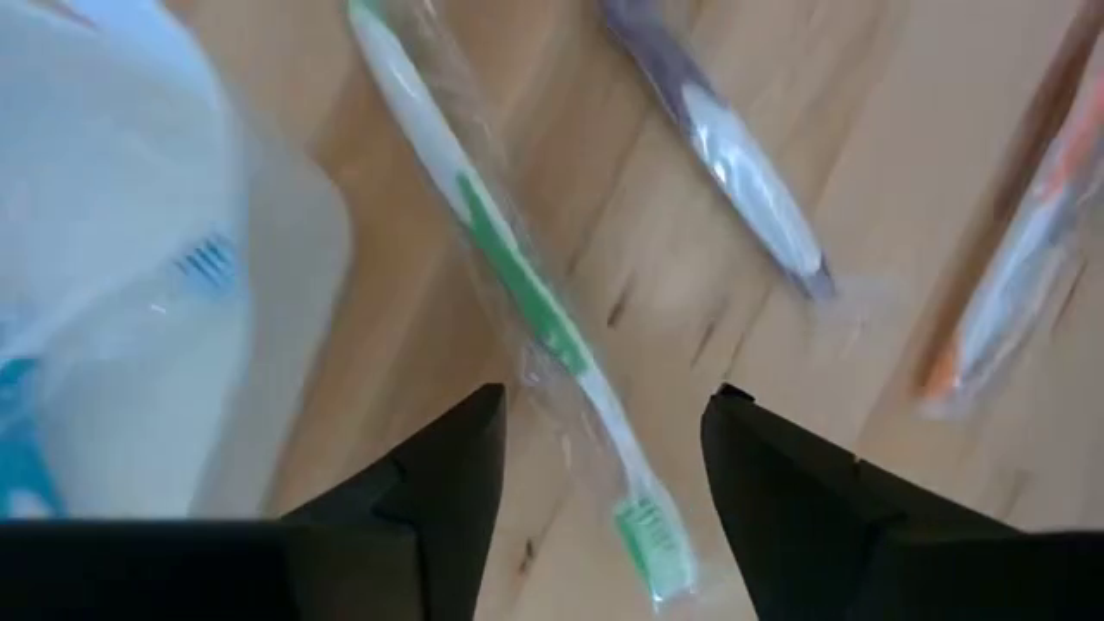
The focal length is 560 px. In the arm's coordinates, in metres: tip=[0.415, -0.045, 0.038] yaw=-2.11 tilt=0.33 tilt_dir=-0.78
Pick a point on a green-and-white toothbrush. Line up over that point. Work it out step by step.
Green-and-white toothbrush: at (516, 295)
Spot straight below the gripper: (577, 375)
Gap right in the picture ≈ -0.016 m
Gap up in the picture ≈ 0.022 m
Picture right, in the arm's axes = (cos(yaw), sin(yaw)) = (cos(-2.11), sin(-2.11)) = (-0.513, -0.858)
Picture up, in the arm's axes = (-sin(yaw), cos(yaw)) = (0.858, -0.513)
Move = gap right × picture right + gap up × picture up = -0.016 × (-0.513, -0.858) + 0.022 × (0.858, -0.513) = (0.027, 0.002) m
New position = tip + move = (0.415, -0.045) + (0.027, 0.002) = (0.442, -0.043) m
Length of the move = √(0.027² + 0.002²) = 0.027 m
Already lined up (within 0.02 m)? 0.027 ≥ 0.02, so no
